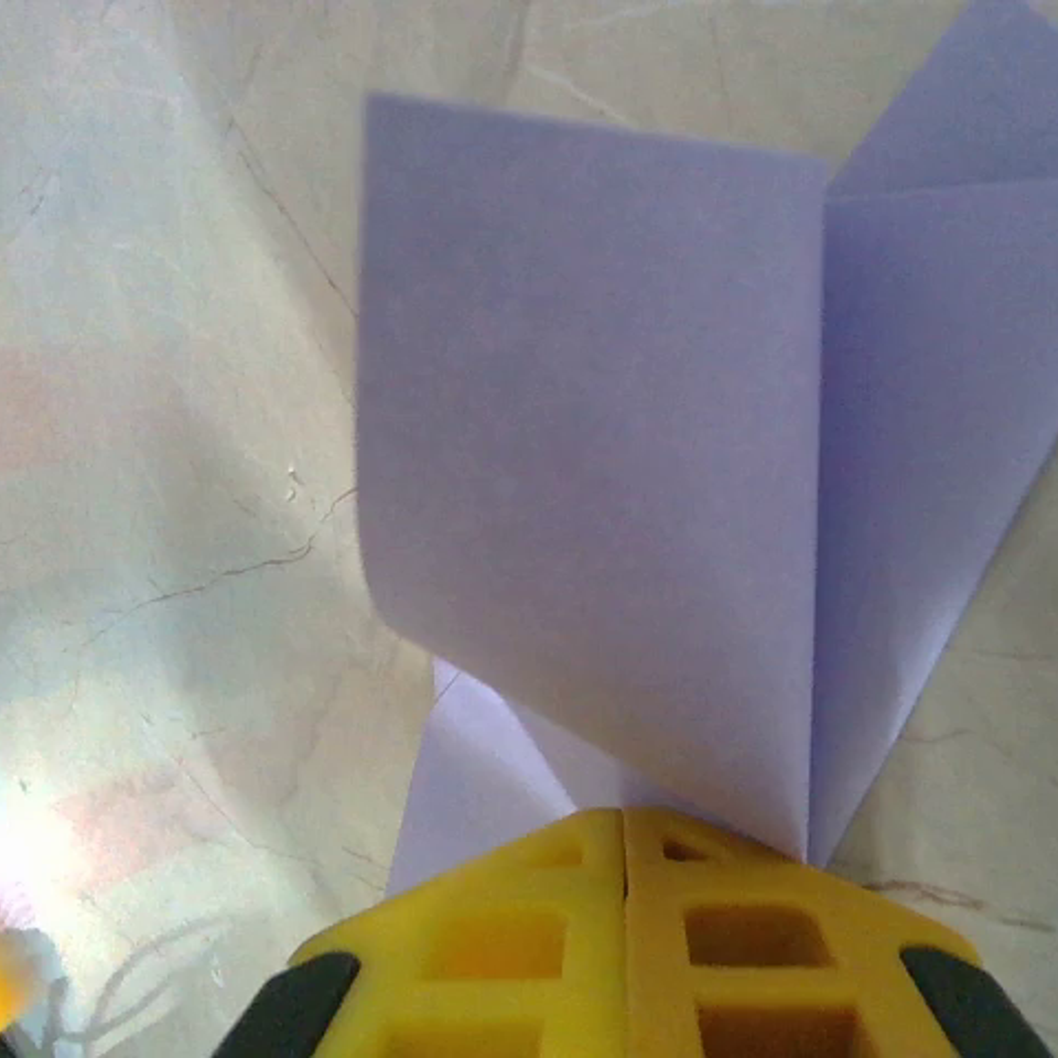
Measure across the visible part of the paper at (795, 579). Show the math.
Actual span ~ 6.0 cm
Edges: (768, 153), (813, 857)
Span in the image = sqrt((813 - 768)**2 + (857 - 153)**2) = 705 px
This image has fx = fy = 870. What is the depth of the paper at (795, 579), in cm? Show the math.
Distance from the camera = focal length * actual span / span in the image = 870 * 6.0 / 705 = 7.4 cm
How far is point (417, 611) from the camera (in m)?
0.111
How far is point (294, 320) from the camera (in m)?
0.116
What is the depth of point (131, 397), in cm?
15.7
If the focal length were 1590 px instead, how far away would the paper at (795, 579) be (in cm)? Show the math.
Distance from the camera = focal length * actual span / span in the image = 1590 * 6.0 / 705 = 13.5 cm
